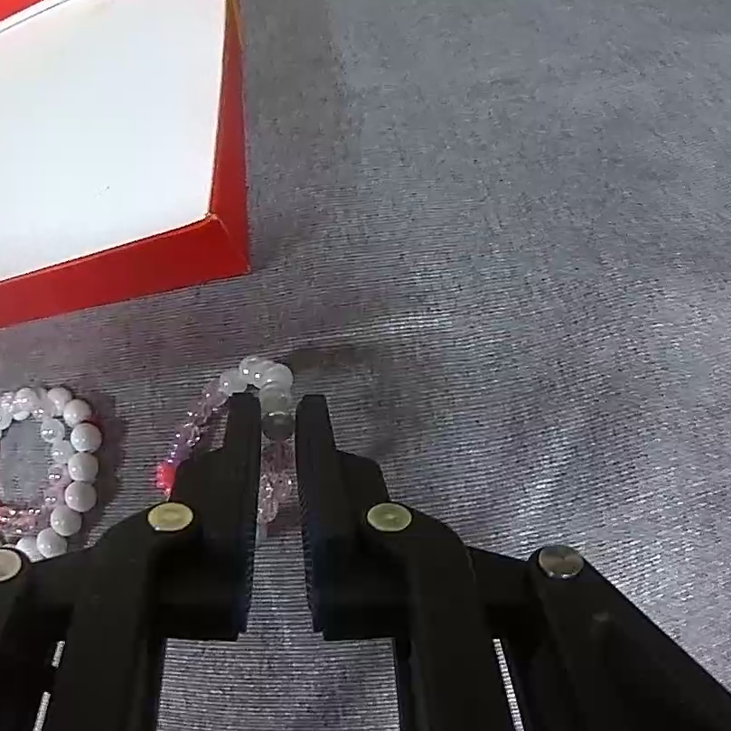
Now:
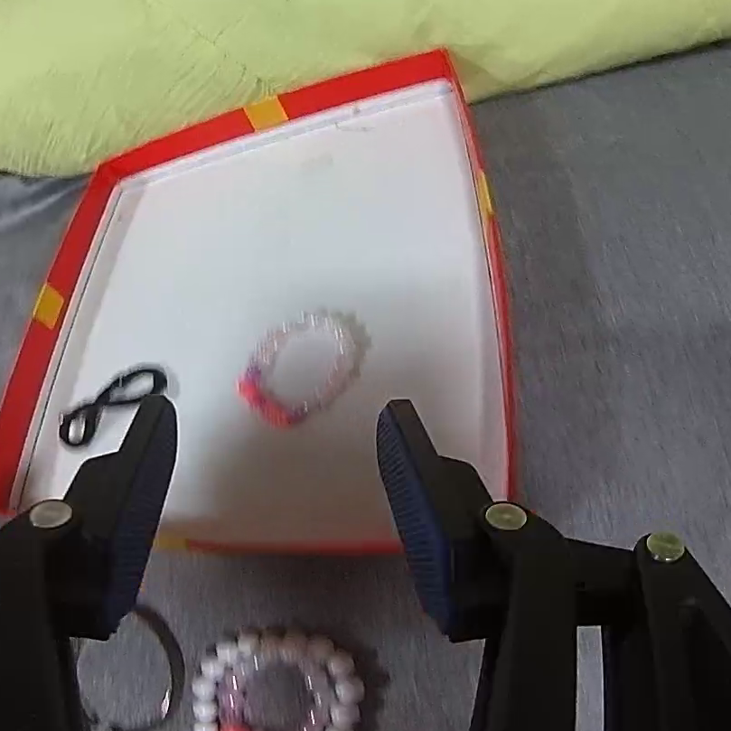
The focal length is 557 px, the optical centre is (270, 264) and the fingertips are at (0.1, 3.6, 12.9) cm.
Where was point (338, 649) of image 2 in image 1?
[75, 398]
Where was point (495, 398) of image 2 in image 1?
[228, 151]
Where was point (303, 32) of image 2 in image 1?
out of view
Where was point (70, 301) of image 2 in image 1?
out of view
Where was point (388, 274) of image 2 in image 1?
[145, 77]
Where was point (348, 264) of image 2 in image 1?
[113, 76]
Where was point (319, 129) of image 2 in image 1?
out of view
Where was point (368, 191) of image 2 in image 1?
[139, 19]
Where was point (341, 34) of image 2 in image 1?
out of view
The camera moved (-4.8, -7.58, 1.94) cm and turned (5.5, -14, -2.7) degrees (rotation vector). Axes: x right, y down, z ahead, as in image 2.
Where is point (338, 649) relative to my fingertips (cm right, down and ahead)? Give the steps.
In image 1: (75, 398)
Lens distortion: too large to triangulate
Estimated depth ≈ 16.3 cm
Right of the camera ≈ 2.4 cm
Down from the camera ≈ 13.8 cm
From the fingertips = (right, down, depth) - fingertips = (2.4, 13.8, 16.3) - (0.1, 3.6, 12.9) = (2.3, 10.2, 3.4) cm
If I closed now, would that point be between the fingertips? no
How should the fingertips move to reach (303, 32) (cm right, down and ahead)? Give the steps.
In image 1: out of view, so can't triangulate
Estimated depth ≈ 32.2 cm
Right of the camera ≈ 2.0 cm
Down from the camera ≈ -14.3 cm
From the fingertips = (right, down, depth) - fingertips = (2.0, -14.3, 32.2) - (0.1, 3.6, 12.9) = (1.9, -17.9, 19.3) cm
If I closed now, would that point be between the fingertips? no
